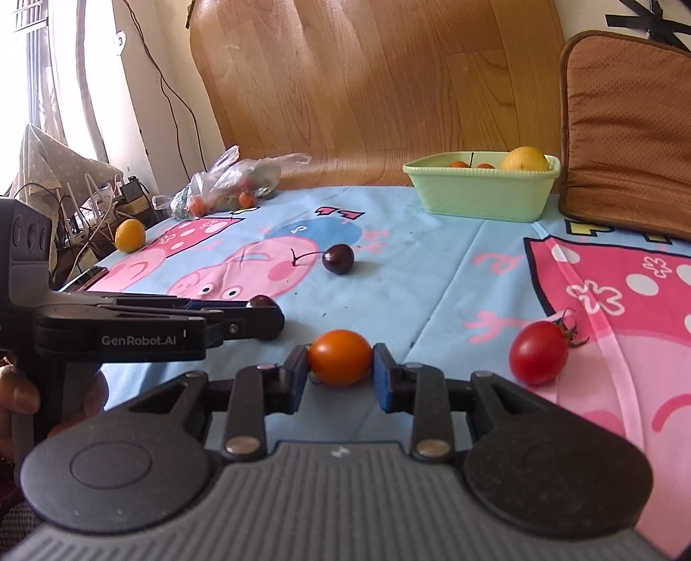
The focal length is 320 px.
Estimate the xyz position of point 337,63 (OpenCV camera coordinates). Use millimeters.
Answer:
(-2, -359, 452)

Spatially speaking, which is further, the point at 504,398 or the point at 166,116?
the point at 166,116

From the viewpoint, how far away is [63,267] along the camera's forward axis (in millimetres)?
594

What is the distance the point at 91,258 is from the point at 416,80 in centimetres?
79.3

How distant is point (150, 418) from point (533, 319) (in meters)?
0.186

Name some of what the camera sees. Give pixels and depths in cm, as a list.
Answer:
- small orange fruit (130, 235): 49.8 cm
- orange cherry tomato (340, 357): 13.1 cm
- red cherry tomato (539, 353): 11.7 cm

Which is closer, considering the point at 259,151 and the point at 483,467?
the point at 483,467

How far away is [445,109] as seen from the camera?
1.361ft

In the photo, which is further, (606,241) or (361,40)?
(361,40)

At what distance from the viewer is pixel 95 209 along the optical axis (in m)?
0.695

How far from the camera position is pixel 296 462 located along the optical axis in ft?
0.172

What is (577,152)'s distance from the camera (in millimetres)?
316

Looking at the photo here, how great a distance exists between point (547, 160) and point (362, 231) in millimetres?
252

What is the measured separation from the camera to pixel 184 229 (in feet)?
1.746

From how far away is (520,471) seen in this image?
0.144 feet

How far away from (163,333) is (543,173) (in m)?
0.304

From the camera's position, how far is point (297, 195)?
539 millimetres

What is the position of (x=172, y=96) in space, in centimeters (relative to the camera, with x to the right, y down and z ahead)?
(-46.1, -50.2, 69.8)
